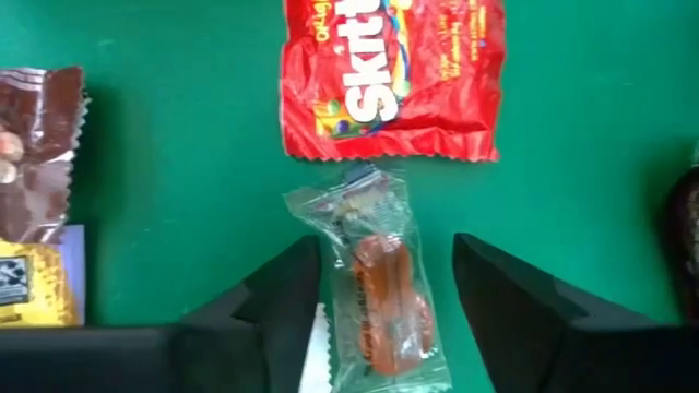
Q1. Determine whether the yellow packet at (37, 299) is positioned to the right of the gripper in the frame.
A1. no

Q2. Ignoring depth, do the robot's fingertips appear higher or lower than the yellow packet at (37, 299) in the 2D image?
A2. higher

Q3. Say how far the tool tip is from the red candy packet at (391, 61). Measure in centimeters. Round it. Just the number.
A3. 6

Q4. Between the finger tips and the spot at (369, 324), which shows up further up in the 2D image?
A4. the finger tips

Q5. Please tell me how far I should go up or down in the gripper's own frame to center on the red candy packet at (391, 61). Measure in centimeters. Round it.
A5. up by 6

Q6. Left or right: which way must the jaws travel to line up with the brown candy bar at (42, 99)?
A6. left

